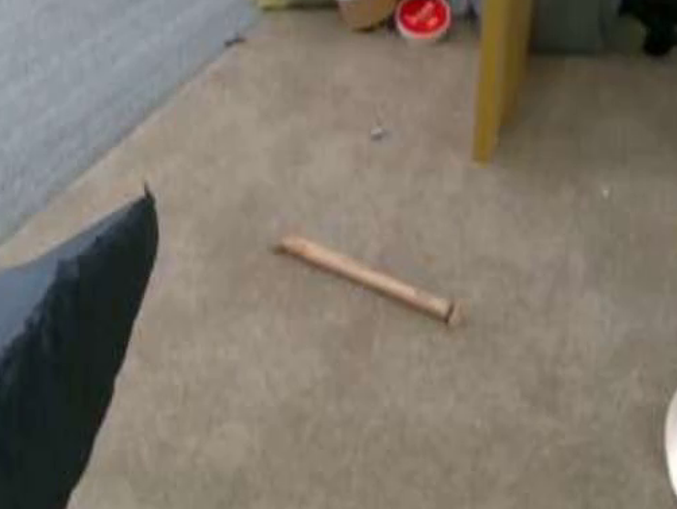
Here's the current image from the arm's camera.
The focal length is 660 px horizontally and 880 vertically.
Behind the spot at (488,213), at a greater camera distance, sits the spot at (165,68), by 37.2 cm.
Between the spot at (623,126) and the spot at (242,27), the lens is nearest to the spot at (623,126).
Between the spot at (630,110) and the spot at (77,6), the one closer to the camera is the spot at (630,110).
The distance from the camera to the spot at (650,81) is 117.5 cm.
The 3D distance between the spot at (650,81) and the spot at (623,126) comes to 17.1 cm.
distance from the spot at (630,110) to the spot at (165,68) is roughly 86.2 cm
